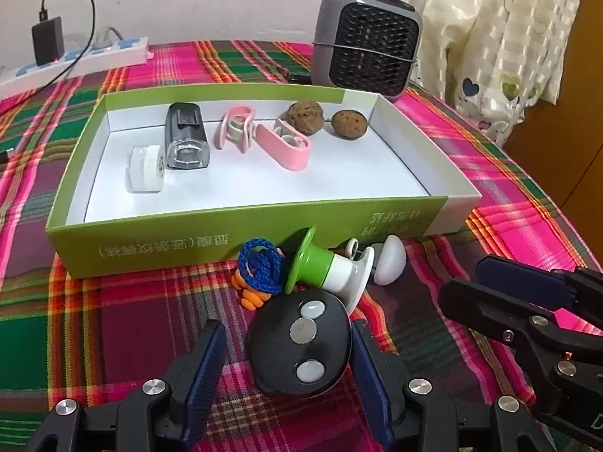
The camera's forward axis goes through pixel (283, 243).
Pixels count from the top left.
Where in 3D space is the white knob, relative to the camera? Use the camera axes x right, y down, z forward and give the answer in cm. (4.8, 0.5, 13.9)
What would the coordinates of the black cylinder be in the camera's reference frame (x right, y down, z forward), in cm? (-6.1, -6.5, 17.4)
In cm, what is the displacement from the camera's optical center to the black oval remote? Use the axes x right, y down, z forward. (0.5, 3.7, 10.8)
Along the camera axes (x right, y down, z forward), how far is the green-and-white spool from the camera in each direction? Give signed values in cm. (1.8, 0.9, 12.8)
